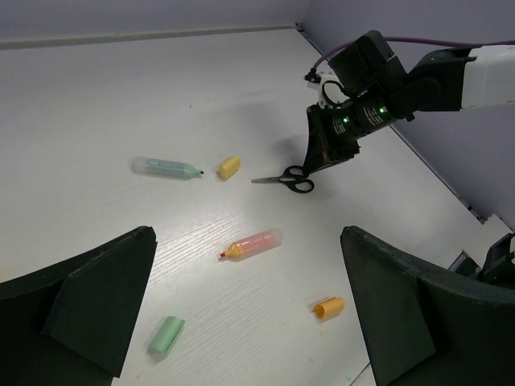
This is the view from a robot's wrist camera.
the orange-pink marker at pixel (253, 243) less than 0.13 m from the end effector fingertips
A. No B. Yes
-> A. No
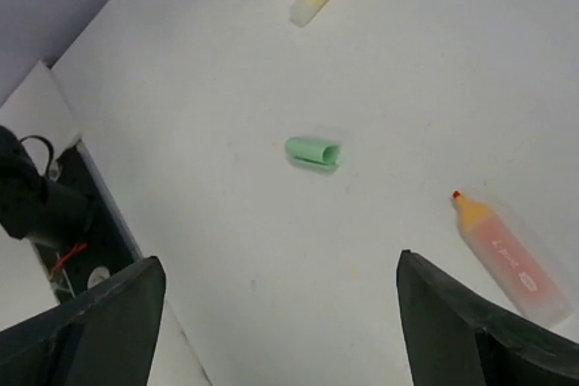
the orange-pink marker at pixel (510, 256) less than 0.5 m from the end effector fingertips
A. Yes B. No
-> A. Yes
